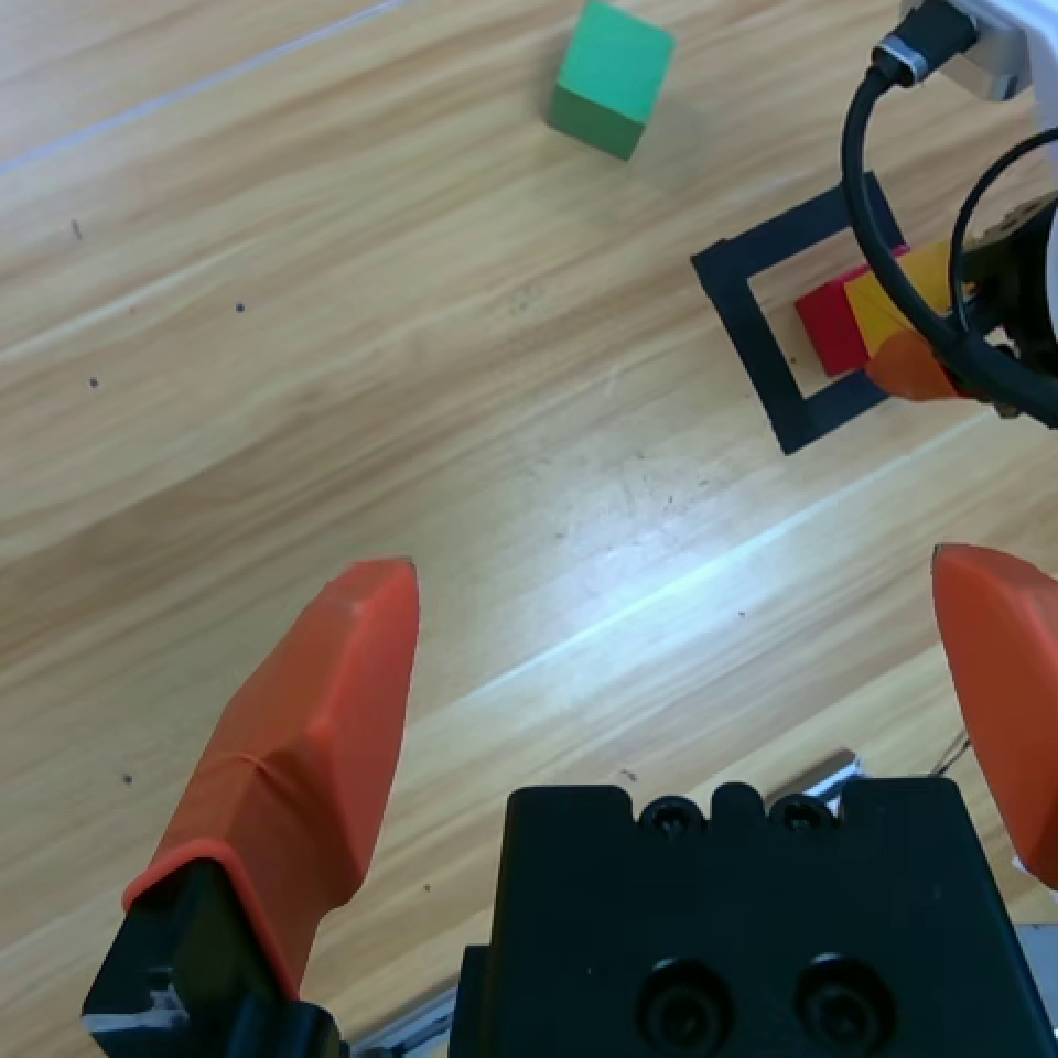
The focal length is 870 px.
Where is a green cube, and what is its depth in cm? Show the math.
Location: (618, 54)
Edges: (565, 62), (656, 97)
Size in pixels = √((656 - 565)² + (97 - 62)²) = 97 px
True size ≈ 3.9 cm
Depth = focal length · true size / size in pixels = 870 · 3.9 / 97 = 35.0 cm
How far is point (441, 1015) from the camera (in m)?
0.383
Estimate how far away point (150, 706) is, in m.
0.366
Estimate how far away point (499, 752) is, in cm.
39.4
